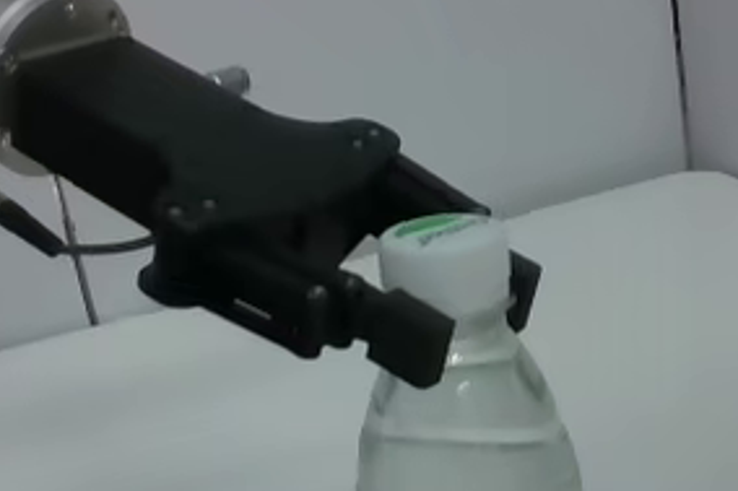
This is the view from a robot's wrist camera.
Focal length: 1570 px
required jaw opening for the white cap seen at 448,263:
3 cm
